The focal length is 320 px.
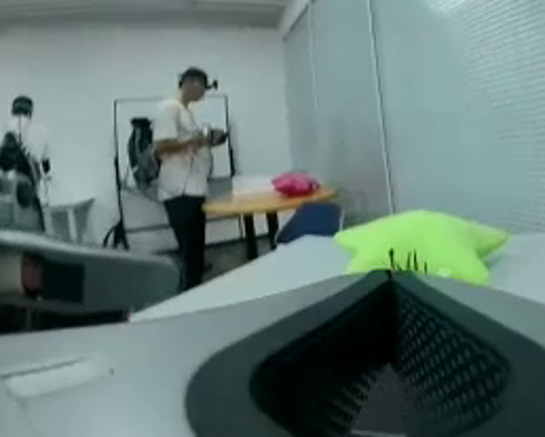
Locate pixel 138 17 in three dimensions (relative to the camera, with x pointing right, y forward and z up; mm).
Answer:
(-1631, 3210, 2029)

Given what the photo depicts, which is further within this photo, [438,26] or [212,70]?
[212,70]

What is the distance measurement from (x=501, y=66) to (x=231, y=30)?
130.06 inches

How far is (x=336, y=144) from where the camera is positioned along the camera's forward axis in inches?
87.53

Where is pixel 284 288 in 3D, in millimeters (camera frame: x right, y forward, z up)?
(22, 762, -156)

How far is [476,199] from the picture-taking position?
3.344ft

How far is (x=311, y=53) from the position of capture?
2.435 metres

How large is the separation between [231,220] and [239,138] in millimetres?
860

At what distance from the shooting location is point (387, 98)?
1.454 metres

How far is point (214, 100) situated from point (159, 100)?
0.567m

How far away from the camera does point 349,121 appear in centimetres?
193.9

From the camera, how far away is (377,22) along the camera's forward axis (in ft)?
4.560

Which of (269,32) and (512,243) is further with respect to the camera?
(269,32)

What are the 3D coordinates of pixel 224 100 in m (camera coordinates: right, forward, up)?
(-0.542, 3.330, 1.190)

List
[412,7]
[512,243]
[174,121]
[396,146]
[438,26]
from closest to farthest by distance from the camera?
[512,243] < [438,26] < [412,7] < [396,146] < [174,121]

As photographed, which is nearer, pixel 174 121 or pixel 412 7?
pixel 412 7

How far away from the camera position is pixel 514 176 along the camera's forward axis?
0.817m

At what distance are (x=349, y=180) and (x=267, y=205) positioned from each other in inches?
23.07

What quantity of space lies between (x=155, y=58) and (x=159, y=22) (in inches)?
16.36

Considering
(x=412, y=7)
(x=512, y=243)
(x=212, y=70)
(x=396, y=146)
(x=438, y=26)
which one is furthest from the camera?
(x=212, y=70)

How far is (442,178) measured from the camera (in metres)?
1.182

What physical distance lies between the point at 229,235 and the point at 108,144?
1.532 metres

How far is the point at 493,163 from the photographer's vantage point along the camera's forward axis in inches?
35.10
